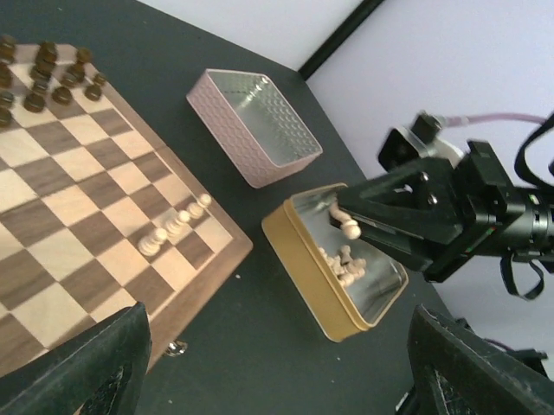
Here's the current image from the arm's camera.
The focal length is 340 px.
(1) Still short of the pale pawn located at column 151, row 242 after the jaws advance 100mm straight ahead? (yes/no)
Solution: yes
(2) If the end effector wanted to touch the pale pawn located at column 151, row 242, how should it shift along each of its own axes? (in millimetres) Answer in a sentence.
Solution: In the end effector's own frame, reaching the pale pawn located at column 151, row 242 takes a move of 105mm to the left, 70mm down and 160mm forward.
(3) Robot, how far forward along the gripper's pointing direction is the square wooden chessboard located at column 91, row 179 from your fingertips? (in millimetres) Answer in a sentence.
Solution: Along the gripper's pointing direction, the square wooden chessboard located at column 91, row 179 lies ahead of the fingertips by 190mm.
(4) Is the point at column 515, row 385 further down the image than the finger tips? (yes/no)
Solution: Yes.
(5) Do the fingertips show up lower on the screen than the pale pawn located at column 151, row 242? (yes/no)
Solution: Yes.
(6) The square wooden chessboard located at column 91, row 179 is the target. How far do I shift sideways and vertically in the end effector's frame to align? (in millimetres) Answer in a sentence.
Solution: The alignment correction needed for the square wooden chessboard located at column 91, row 179 in the gripper's own frame is 159mm to the left and 27mm down.
